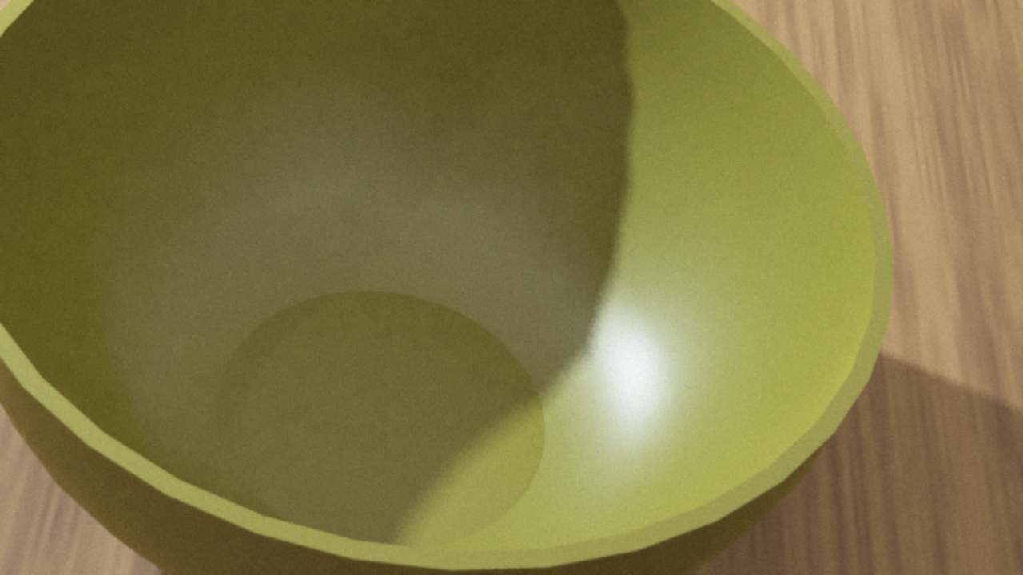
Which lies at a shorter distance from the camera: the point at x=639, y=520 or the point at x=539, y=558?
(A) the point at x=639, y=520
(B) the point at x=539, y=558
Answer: (B) the point at x=539, y=558
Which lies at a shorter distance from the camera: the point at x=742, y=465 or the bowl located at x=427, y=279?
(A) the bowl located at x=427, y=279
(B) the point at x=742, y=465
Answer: (B) the point at x=742, y=465
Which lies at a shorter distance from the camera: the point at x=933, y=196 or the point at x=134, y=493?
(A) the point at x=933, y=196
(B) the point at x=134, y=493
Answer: (B) the point at x=134, y=493
